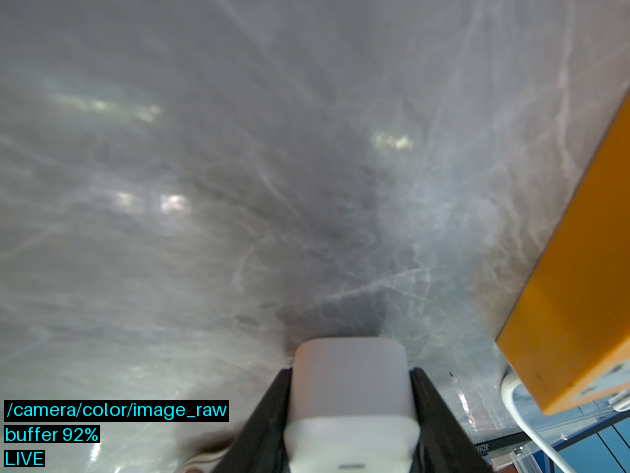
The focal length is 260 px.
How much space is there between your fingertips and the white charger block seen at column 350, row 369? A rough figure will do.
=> Approximately 17 millimetres.
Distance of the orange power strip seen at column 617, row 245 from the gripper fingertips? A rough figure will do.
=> It's 87 millimetres.
